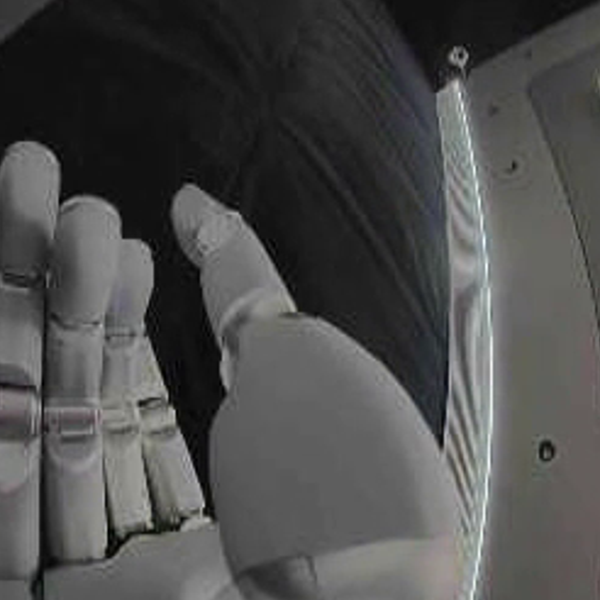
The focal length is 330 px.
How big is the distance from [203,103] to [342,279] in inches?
20.63

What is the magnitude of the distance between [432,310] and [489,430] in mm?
506

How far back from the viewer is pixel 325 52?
1.193 meters

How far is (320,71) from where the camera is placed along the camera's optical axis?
112.3 cm

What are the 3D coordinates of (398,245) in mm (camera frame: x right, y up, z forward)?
(376, 167, 1241)

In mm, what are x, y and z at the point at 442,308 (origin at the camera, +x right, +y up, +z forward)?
(648, -21, 1452)

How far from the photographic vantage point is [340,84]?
3.958ft

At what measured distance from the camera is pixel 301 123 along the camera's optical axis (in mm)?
961

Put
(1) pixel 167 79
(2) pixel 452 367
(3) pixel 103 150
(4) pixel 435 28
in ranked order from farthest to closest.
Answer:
(4) pixel 435 28 > (2) pixel 452 367 > (1) pixel 167 79 > (3) pixel 103 150

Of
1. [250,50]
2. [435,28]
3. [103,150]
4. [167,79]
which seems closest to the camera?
[103,150]

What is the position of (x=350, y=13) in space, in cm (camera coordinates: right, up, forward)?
(32.0, 117.1, 150.2)

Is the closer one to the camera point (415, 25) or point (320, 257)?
point (320, 257)

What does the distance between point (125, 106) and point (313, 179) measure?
54.3cm

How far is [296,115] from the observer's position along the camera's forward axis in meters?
0.950

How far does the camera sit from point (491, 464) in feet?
4.181

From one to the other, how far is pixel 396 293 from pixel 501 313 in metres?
0.755

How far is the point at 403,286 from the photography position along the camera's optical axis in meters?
1.204

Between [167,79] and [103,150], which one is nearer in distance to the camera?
[103,150]

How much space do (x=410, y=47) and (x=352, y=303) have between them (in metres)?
2.046

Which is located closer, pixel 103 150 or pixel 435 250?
pixel 103 150

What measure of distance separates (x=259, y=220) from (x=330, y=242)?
0.252 meters

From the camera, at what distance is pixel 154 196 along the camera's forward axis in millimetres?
562

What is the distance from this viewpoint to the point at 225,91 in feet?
2.486
